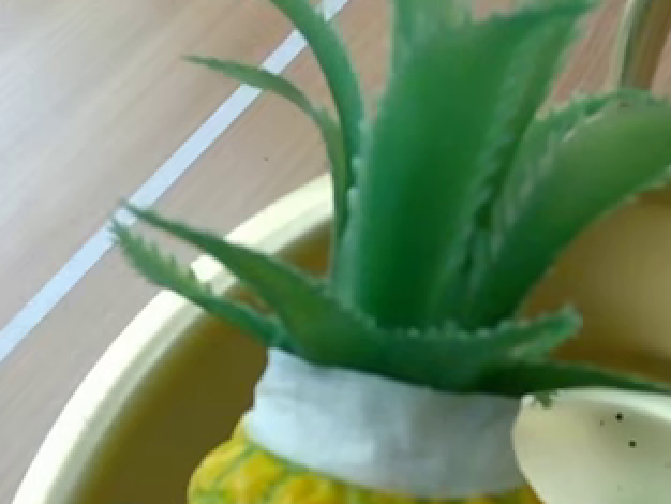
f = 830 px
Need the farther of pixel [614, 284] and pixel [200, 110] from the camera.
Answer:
That's pixel [200, 110].
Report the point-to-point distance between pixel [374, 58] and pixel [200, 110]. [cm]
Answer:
About 7.0cm.
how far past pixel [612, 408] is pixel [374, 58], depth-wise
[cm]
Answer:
The gap is 12.3cm.
